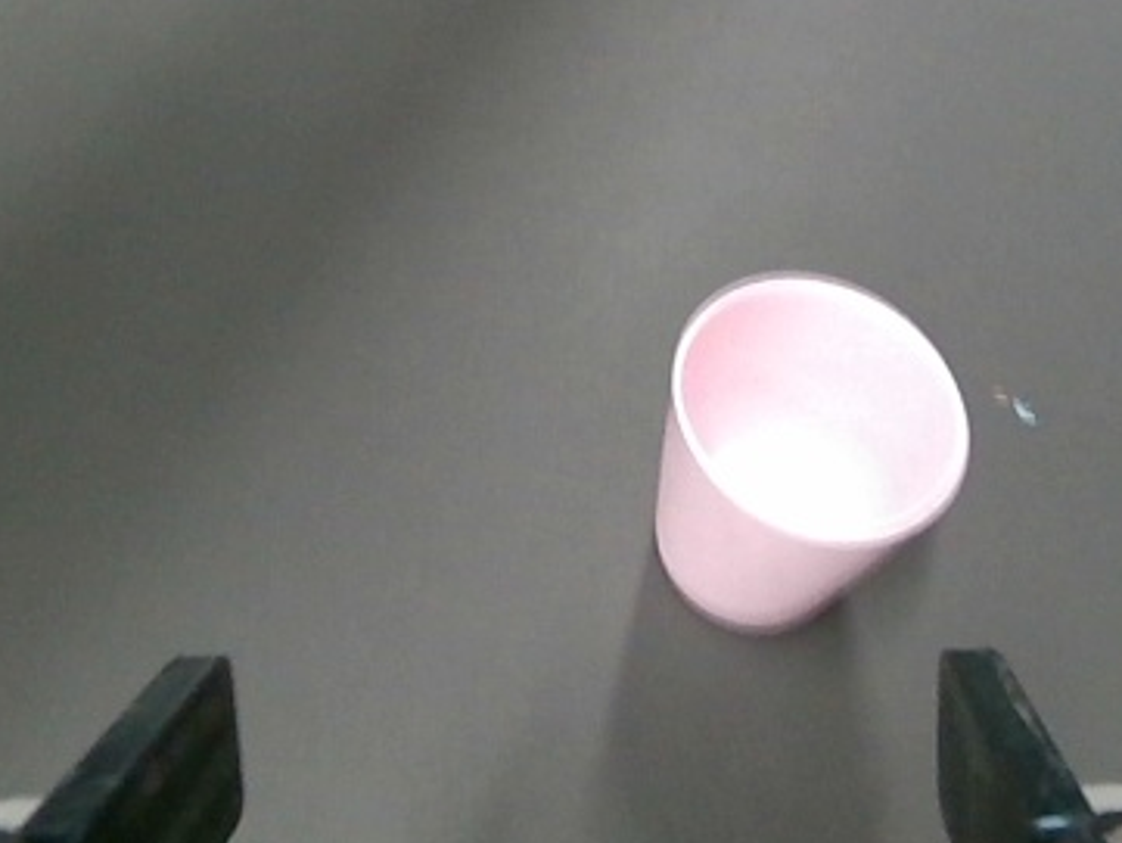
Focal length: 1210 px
Depth to the pink cup, please. I'd say 0.348 meters.
Set the gripper width for the pink cup: how wide is it? 0.072 meters, roughly.
